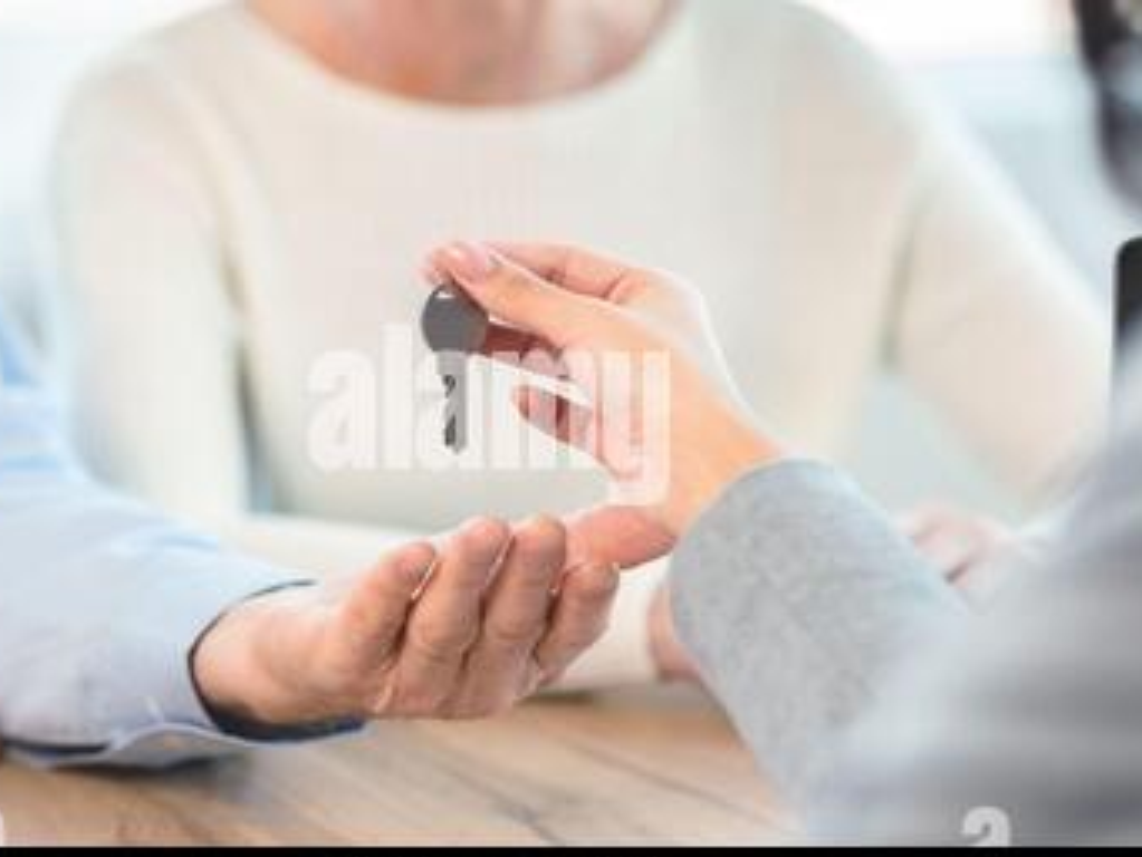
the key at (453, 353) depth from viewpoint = 1.4 meters.
